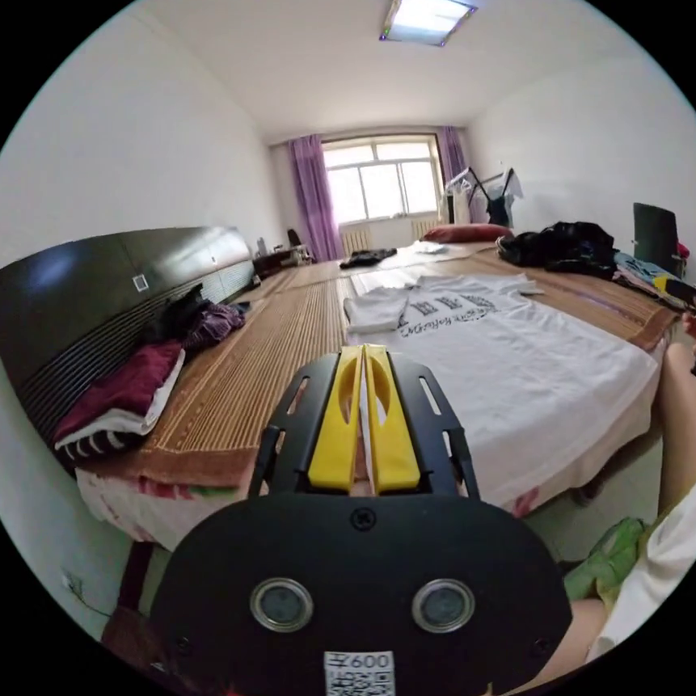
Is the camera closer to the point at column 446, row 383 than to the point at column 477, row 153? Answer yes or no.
Yes
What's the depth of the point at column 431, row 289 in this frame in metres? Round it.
1.2 m
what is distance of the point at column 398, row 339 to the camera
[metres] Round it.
0.8 m
